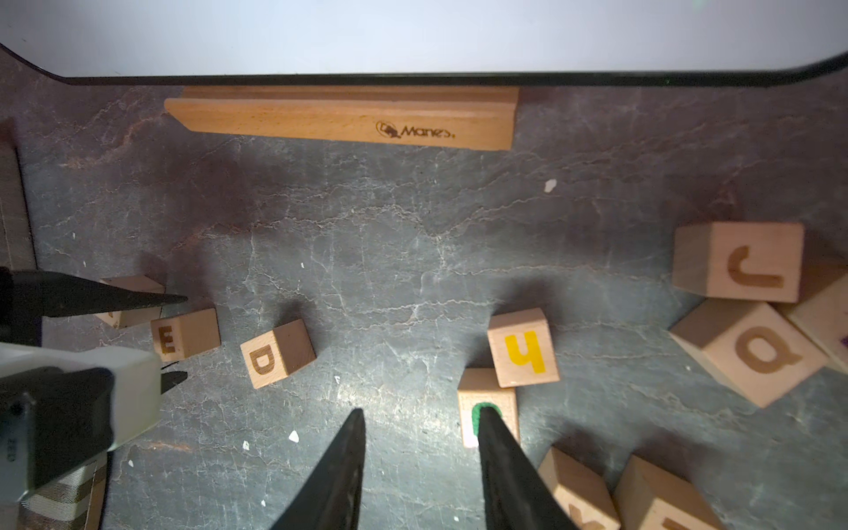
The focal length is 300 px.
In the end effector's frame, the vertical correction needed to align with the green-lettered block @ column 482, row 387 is 3.8 centimetres down.
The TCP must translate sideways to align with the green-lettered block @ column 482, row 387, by 3.2 centimetres to the right.
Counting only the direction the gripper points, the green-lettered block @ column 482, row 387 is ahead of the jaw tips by 4.9 centimetres.
